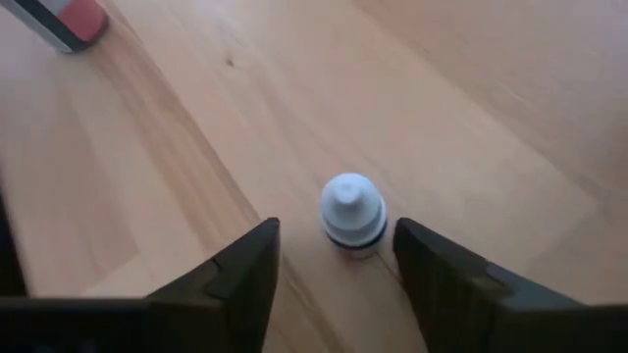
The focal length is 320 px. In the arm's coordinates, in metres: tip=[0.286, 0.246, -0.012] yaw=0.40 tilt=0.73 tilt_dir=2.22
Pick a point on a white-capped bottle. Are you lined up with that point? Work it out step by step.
White-capped bottle: pixel (350, 216)
Going straight down, the gripper lands at: (344, 227)
Error right in the image ≈ 0.005 m
Error up in the image ≈ -0.002 m
Image right, in the arm's axes = (cos(yaw), sin(yaw)) = (cos(0.40), sin(0.40)) = (0.921, 0.389)
Image up, in the arm's axes = (-sin(yaw), cos(yaw)) = (-0.389, 0.921)
Move = error right × image right + error up × image up = 0.005 × (0.921, 0.389) + (-0.002) × (-0.389, 0.921) = (0.005, 0.000) m
Goal = tip + move = (0.286, 0.246) + (0.005, 0.000) = (0.291, 0.246) m
Distance to move = √(0.005² + 0.000²) = 0.005 m
Lined up (within 0.02 m)? 0.005 < 0.02, so yes
